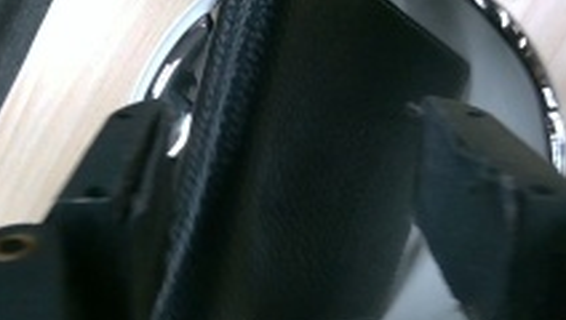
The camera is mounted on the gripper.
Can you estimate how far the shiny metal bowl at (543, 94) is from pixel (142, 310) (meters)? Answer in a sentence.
distance from pixel (142, 310) to the shiny metal bowl at (543, 94) is roughly 0.129 meters

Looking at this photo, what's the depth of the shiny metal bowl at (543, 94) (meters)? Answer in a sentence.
The distance between the lens and the shiny metal bowl at (543, 94) is 0.163 meters.

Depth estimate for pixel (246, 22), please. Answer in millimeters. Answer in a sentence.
The z-distance from the camera to pixel (246, 22) is 123 millimeters.

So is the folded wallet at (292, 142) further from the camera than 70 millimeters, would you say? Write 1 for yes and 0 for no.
1

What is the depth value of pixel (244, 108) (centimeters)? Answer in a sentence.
The camera is separated from pixel (244, 108) by 12.5 centimeters.

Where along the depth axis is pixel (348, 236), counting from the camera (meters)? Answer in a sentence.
Seen from the camera, pixel (348, 236) lies at a depth of 0.169 meters.

